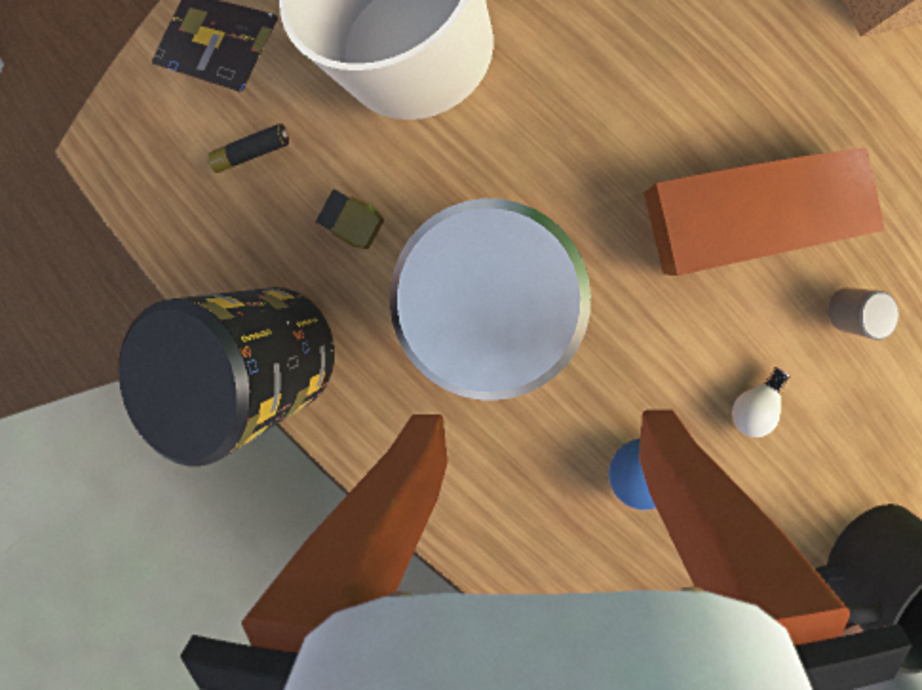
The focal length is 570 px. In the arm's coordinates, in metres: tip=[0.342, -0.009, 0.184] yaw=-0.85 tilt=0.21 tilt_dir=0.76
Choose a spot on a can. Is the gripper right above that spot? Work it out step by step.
Can: pixel (489, 299)
Going straight down, the gripper lands at: (543, 346)
Offset right in the picture: about -0.018 m
Offset up in the picture: about 0.033 m
Picture right, in the arm's axes = (cos(yaw), sin(yaw)) = (cos(-0.85), sin(-0.85)) = (0.660, -0.751)
Picture up, in the arm's axes = (-sin(yaw), cos(yaw)) = (0.751, 0.660)
Move = offset right * picture right + offset up * picture up = -0.018 * (0.660, -0.751) + 0.033 * (0.751, 0.660) = (0.013, 0.035) m
New position = tip + move = (0.342, -0.009) + (0.013, 0.035) = (0.355, 0.026) m
Length of the move = sqrt(0.013^2 + 0.035^2) = 0.037 m
Lined up (within 0.02 m)? 0.037 >= 0.02, so no
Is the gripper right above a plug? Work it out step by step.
Plug: pixel (350, 219)
Going straight down, the gripper lands at: (543, 346)
Offset right in the picture: about -0.102 m
Offset up in the picture: about 0.073 m
Picture right, in the arm's axes = (cos(yaw), sin(yaw)) = (cos(-0.85), sin(-0.85)) = (0.660, -0.751)
Picture up, in the arm's axes = (-sin(yaw), cos(yaw)) = (0.751, 0.660)
Move = offset right * picture right + offset up * picture up = -0.102 * (0.660, -0.751) + 0.073 * (0.751, 0.660) = (-0.012, 0.125) m
New position = tip + move = (0.342, -0.009) + (-0.012, 0.125) = (0.330, 0.116) m
Length of the move = sqrt((-0.012)^2 + 0.125^2) = 0.126 m
Lined up (within 0.02 m)? 0.126 >= 0.02, so no
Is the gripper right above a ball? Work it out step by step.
Ball: pixel (630, 478)
Going straight down, the gripper lands at: (543, 346)
Offset right in the picture: about 0.045 m
Offset up in the picture: about -0.064 m
Picture right, in the arm's axes = (cos(yaw), sin(yaw)) = (cos(-0.85), sin(-0.85)) = (0.660, -0.751)
Picture up, in the arm's axes = (-sin(yaw), cos(yaw)) = (0.751, 0.660)
Move = offset right * picture right + offset up * picture up = 0.045 * (0.660, -0.751) + (-0.064) * (0.751, 0.660) = (-0.018, -0.076) m
New position = tip + move = (0.342, -0.009) + (-0.018, -0.076) = (0.324, -0.085) m
Length of the move = sqrt((-0.018)^2 + (-0.076)^2) = 0.078 m
Lined up (within 0.02 m)? 0.078 >= 0.02, so no
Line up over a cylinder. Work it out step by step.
Cylinder: pixel (864, 312)
Going straight down, the gripper lands at: (543, 346)
Offset right in the picture: about 0.172 m
Offset up in the picture: about 0.020 m
Picture right, in the arm's axes = (cos(yaw), sin(yaw)) = (cos(-0.85), sin(-0.85)) = (0.660, -0.751)
Picture up, in the arm's axes = (-sin(yaw), cos(yaw)) = (0.751, 0.660)
Move = offset right * picture right + offset up * picture up = 0.172 * (0.660, -0.751) + 0.020 * (0.751, 0.660) = (0.129, -0.116) m
New position = tip + move = (0.342, -0.009) + (0.129, -0.116) = (0.471, -0.125) m
Length of the move = sqrt(0.129^2 + (-0.116)^2) = 0.173 m
Lined up already (within 0.02 m)? 0.173 >= 0.02, so no
